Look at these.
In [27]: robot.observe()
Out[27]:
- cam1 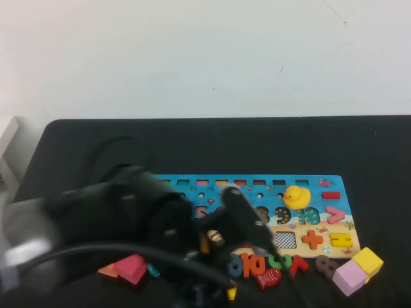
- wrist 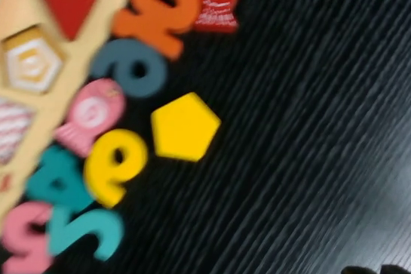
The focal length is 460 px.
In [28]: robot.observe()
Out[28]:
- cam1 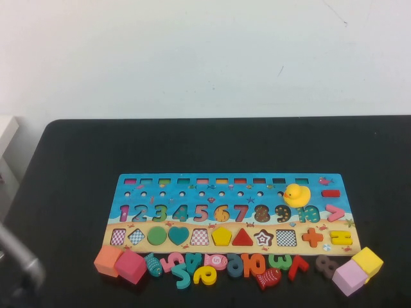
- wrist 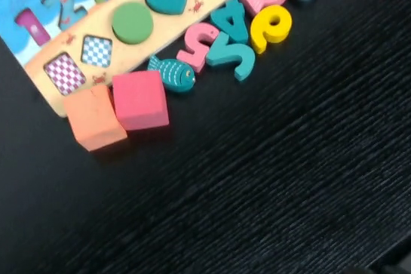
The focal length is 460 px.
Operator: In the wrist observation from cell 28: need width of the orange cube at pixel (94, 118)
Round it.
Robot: 3cm
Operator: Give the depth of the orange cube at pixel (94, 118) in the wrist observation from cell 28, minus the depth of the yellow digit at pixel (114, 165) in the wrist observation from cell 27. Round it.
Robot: 11cm
